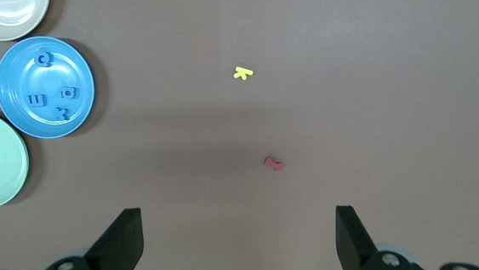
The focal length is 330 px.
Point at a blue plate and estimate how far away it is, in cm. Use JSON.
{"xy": [43, 77], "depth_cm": 65.1}
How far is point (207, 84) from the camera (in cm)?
63.7
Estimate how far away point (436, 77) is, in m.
0.608
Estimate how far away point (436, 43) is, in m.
0.601
